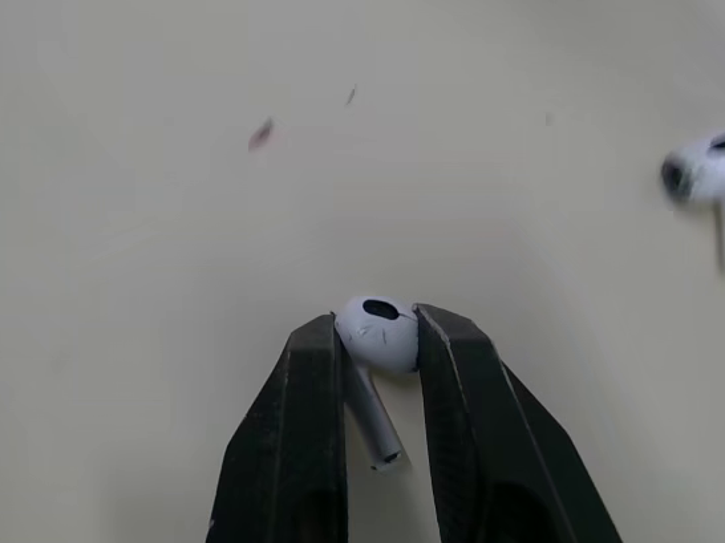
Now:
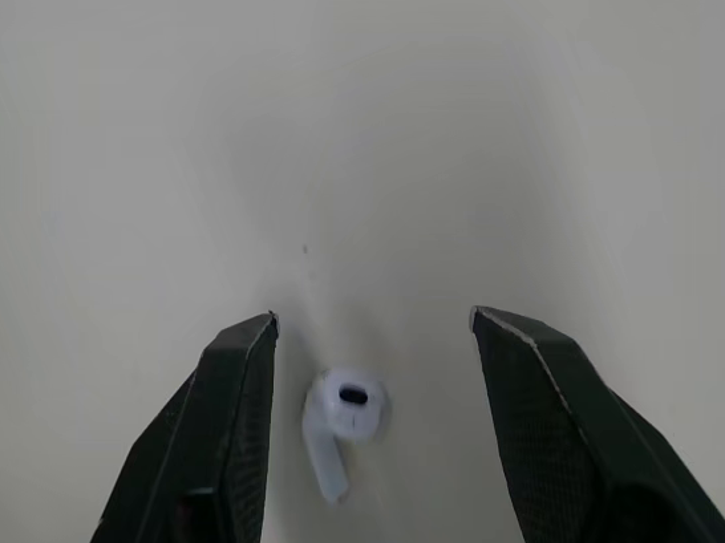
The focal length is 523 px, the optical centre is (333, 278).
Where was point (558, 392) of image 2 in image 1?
on the gripper
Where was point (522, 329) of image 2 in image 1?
on the gripper
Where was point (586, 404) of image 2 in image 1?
on the gripper
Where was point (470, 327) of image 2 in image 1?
moved
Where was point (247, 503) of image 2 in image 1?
on the gripper
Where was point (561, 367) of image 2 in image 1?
on the gripper
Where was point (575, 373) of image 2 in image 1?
on the gripper
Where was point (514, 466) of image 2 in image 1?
on the gripper
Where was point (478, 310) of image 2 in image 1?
moved
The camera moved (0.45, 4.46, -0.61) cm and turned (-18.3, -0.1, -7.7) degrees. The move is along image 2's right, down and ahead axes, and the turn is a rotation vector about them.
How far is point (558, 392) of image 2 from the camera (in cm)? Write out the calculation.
In image 1: it moves with the camera, so can't triangulate
Depth by eye ≈ 6.8 cm
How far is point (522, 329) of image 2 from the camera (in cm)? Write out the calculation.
In image 1: it moves with the camera, so can't triangulate
Depth by eye ≈ 8.5 cm
